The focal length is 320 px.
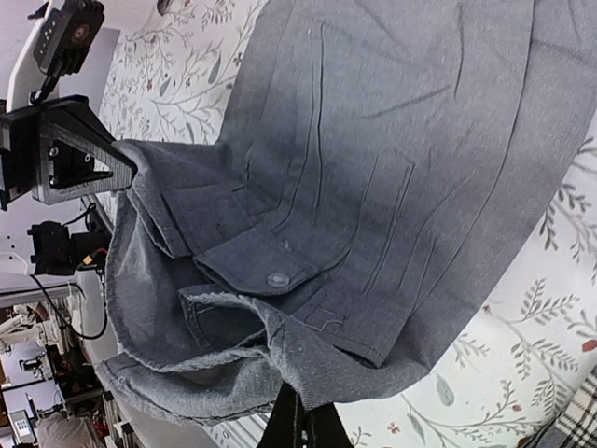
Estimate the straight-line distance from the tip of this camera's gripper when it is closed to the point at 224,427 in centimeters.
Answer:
32.5

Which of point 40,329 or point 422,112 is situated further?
point 40,329

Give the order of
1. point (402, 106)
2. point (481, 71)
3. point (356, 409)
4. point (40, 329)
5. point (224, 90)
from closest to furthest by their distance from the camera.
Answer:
point (481, 71) < point (402, 106) < point (356, 409) < point (224, 90) < point (40, 329)

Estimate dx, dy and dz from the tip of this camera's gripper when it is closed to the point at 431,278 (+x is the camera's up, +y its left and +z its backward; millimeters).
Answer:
(19, -76, -81)

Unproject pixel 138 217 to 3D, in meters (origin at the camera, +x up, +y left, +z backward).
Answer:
(0.003, 0.095, -0.171)

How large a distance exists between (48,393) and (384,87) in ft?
13.010

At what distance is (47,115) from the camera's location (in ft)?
0.496

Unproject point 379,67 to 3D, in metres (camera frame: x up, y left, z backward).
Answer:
(0.096, -0.049, -0.178)

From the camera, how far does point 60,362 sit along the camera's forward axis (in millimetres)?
2573

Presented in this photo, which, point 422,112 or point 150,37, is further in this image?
point 150,37

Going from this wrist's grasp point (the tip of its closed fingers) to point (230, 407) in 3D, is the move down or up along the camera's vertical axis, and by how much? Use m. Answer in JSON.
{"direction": "down", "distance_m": 0.025}

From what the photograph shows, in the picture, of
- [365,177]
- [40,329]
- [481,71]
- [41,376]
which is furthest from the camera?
[41,376]

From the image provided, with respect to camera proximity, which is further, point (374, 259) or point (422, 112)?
point (374, 259)

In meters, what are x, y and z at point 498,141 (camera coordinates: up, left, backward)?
(0.043, -0.107, -0.145)

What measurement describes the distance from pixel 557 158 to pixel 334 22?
6.57 inches

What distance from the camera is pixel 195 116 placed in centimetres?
31.6

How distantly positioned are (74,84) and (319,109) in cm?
58.7

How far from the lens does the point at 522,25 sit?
0.401 ft

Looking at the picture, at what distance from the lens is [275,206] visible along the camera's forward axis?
0.237 meters

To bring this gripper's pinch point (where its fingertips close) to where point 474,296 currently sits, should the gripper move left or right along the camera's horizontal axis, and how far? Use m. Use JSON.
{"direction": "right", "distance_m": 0.099}

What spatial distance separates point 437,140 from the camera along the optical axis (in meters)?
0.164

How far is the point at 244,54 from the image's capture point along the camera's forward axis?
25.1 cm

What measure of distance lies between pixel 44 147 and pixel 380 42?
0.748 feet

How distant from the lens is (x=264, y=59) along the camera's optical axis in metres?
0.238

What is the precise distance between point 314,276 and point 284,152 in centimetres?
9.4

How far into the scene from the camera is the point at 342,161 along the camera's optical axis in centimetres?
20.2

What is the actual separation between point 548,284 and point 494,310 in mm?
35
